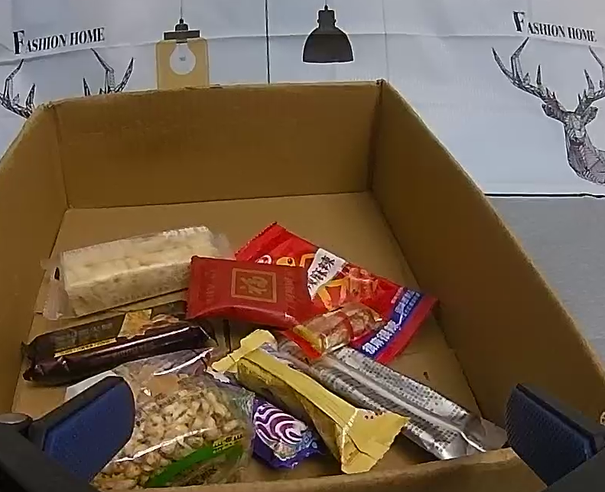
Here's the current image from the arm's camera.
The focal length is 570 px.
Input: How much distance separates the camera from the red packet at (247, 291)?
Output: 353 millimeters
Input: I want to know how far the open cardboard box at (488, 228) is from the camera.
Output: 289 millimeters
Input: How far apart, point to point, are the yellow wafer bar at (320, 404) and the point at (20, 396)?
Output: 187 millimeters
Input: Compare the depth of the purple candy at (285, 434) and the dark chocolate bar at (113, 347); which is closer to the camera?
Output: the purple candy
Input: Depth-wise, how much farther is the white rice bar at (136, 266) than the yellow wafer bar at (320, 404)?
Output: 106 millimeters
